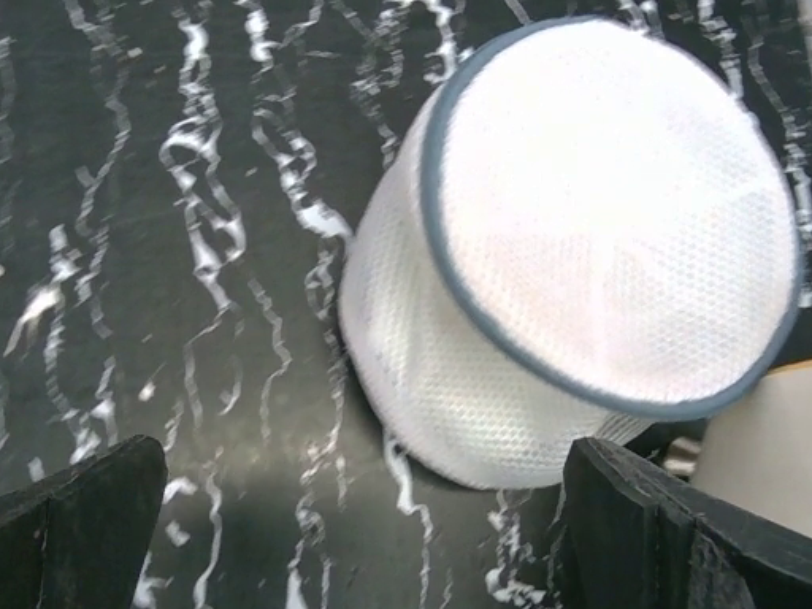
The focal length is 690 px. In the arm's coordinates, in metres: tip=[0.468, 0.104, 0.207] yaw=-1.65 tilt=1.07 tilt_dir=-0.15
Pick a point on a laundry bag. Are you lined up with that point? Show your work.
Laundry bag: at (574, 262)
Going straight down, the gripper lands at: (321, 481)
Error right in the picture ~ 0.088 m
Error up in the picture ~ 0.077 m
Picture right, in the arm's axes = (cos(yaw), sin(yaw)) = (cos(-1.65), sin(-1.65)) = (-0.079, -0.997)
Picture up, in the arm's axes = (-sin(yaw), cos(yaw)) = (0.997, -0.079)
Move = error right * picture right + error up * picture up = 0.088 * (-0.079, -0.997) + 0.077 * (0.997, -0.079) = (0.070, -0.094) m
Goal = tip + move = (0.468, 0.104) + (0.070, -0.094) = (0.538, 0.010) m
Length of the move = sqrt(0.070**2 + (-0.094)**2) = 0.117 m
Lined up (within 0.02 m)? 0.117 >= 0.02, so no
